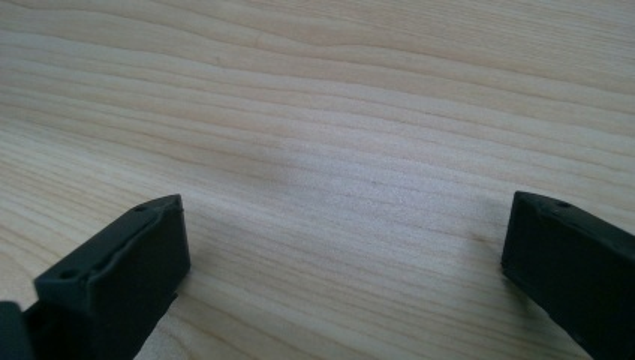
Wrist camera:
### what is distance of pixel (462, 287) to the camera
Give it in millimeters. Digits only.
98

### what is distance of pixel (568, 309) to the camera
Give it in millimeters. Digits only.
67

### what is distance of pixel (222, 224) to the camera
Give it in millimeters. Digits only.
108

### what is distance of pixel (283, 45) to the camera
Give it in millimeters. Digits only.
135

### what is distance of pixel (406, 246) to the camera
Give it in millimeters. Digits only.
104

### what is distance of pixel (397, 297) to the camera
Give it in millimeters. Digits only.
97

